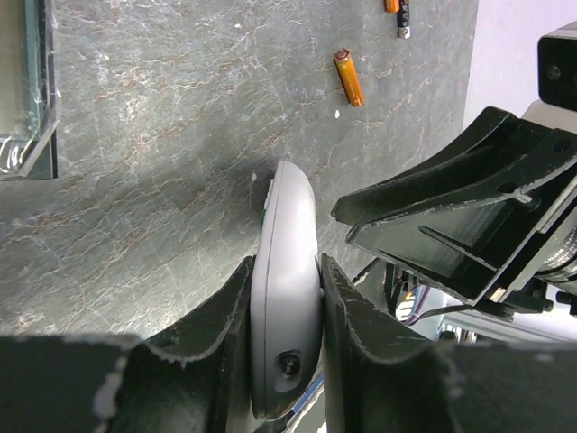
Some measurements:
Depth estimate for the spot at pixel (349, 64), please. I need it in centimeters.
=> 25.7cm
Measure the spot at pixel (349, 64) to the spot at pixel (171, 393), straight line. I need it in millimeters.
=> 248mm
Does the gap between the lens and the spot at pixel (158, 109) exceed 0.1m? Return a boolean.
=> True
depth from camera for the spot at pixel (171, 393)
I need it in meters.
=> 0.048m
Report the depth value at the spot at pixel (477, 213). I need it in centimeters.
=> 19.9cm
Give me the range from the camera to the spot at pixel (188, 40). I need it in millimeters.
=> 158mm
